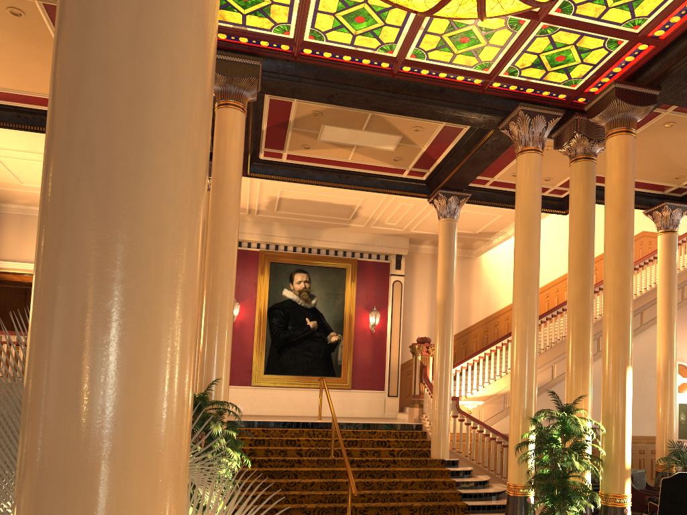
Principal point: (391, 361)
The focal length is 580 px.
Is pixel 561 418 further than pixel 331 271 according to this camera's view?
No

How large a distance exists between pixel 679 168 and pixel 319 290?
8.61 m

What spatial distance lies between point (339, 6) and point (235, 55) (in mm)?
1349

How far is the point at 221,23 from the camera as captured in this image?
665 centimetres

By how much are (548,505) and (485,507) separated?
220 cm

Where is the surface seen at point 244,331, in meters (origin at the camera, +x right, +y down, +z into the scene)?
(-3.65, -0.75, 14.65)

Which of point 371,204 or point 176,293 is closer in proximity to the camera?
point 176,293

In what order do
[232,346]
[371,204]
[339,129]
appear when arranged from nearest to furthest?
[339,129], [371,204], [232,346]

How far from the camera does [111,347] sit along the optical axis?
3.90 ft

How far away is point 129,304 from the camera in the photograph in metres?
1.21

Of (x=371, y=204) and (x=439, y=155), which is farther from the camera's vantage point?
(x=371, y=204)

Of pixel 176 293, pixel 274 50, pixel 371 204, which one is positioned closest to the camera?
pixel 176 293

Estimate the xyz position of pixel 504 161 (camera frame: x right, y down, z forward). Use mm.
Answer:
(1961, -3506, 10216)

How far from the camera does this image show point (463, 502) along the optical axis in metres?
9.53

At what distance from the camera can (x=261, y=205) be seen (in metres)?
13.2

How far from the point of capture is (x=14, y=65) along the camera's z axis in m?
7.65

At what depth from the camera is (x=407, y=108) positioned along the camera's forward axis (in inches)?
310

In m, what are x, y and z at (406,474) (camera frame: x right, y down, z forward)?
(0.32, 1.95, 10.05)

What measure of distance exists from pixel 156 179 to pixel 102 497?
67 cm

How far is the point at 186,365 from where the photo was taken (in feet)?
4.34

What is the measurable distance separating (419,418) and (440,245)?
3.45 metres

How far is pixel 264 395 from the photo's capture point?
14.7 meters

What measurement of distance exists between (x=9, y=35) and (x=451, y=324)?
762 cm
